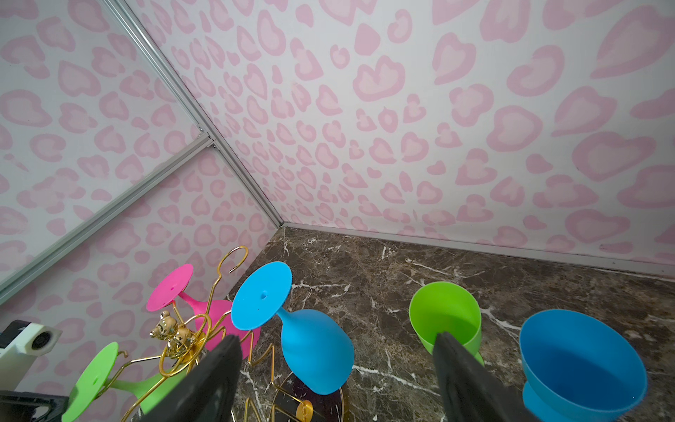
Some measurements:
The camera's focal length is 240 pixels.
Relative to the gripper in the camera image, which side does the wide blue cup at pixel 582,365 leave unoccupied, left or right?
left
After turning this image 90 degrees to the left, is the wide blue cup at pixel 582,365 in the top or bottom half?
top
